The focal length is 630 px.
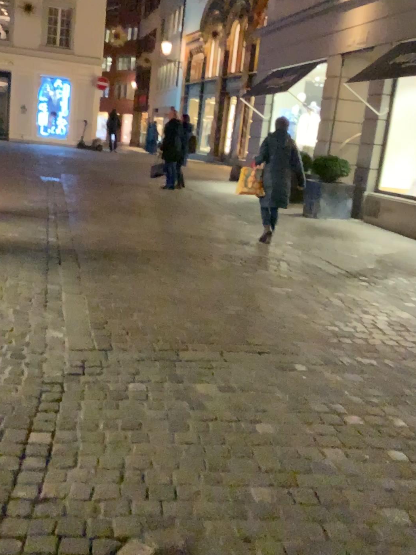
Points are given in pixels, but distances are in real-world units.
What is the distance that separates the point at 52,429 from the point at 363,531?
1.26 metres

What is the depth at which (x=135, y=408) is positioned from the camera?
289 centimetres

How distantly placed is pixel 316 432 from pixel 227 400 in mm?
464

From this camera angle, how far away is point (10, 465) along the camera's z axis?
230 cm

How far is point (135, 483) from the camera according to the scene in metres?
2.30

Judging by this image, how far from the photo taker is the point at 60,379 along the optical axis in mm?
3097

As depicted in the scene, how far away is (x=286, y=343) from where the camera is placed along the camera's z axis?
403 cm

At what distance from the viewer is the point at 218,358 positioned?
3.63m

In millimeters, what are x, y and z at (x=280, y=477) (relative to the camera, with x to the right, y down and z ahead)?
(275, 760, 2446)

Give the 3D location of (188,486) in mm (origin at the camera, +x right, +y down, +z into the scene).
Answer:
(-71, 758, 2318)

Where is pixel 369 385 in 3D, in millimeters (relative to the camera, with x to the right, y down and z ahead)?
(874, 584, 3493)

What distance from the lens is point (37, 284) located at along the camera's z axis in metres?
4.66

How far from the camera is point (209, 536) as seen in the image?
2.05 m

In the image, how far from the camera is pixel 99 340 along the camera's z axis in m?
3.69
